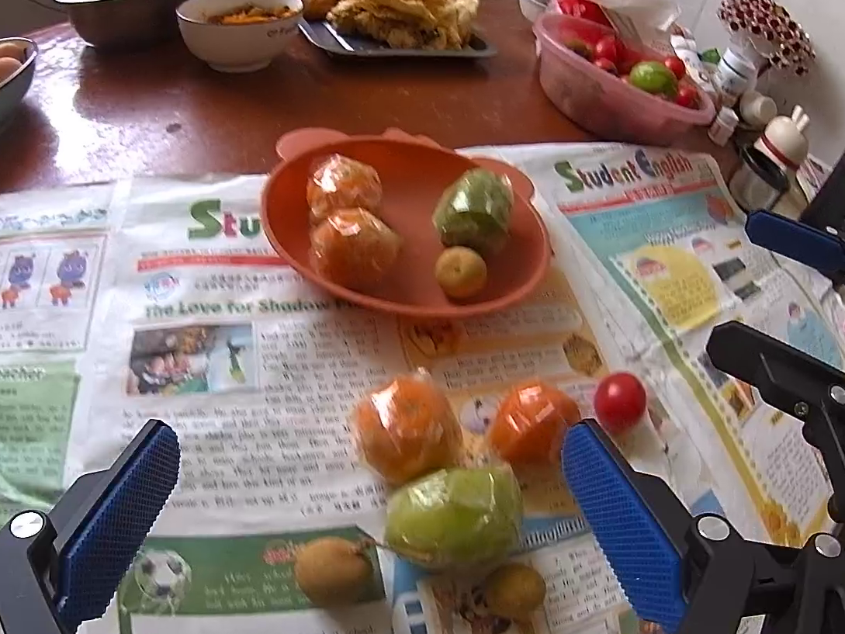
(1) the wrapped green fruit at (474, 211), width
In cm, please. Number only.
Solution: 3.9
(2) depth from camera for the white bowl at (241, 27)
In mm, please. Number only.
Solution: 328
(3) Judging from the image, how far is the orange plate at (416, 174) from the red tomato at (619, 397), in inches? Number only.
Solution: 7.1
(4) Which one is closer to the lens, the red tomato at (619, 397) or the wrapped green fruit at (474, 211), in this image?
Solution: red tomato
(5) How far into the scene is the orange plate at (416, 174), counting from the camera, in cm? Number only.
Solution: 29.4
